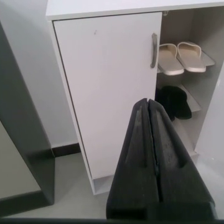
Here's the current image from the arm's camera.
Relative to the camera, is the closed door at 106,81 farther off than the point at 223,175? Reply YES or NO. NO
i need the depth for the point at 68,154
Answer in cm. 119.1 cm
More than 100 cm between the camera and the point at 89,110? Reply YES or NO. NO
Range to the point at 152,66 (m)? 0.618 m
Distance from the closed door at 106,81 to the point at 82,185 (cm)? 65.2 cm
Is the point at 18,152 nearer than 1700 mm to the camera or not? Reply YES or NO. YES
